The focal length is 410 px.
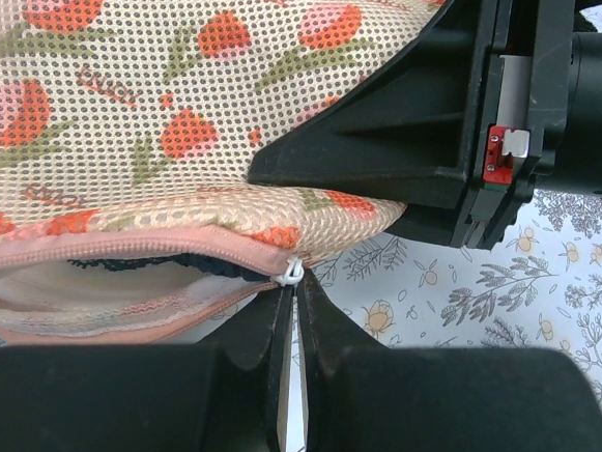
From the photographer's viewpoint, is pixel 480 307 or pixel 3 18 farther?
pixel 480 307

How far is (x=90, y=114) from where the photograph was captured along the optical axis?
0.145m

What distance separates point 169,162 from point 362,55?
0.084 m

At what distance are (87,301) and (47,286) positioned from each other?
0.015 m

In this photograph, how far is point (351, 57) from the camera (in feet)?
0.506

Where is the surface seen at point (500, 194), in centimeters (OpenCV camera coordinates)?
(5.8, -0.9, 11.8)

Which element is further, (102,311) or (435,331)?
(435,331)

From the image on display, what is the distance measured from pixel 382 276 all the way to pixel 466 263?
6.7 centimetres

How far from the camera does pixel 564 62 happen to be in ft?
0.384

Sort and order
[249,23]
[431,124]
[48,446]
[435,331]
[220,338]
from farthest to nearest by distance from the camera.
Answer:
[435,331], [249,23], [431,124], [220,338], [48,446]

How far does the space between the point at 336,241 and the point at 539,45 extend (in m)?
0.085

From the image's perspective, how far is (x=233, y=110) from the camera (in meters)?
0.160

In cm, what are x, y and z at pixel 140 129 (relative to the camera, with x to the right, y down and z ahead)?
(-6.0, -3.6, 15.0)

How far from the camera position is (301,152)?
0.151 meters

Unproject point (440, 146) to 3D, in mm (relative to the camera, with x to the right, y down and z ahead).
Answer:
(47, -27, 136)

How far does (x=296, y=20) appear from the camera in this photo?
16.0 centimetres

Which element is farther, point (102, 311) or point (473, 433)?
point (102, 311)

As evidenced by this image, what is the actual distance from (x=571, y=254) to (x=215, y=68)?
0.980 ft

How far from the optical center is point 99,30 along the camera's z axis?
146mm

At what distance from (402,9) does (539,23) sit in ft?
0.210

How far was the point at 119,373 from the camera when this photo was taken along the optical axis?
0.106 feet

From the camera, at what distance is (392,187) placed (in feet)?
0.433

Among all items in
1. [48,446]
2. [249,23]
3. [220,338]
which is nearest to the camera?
[48,446]
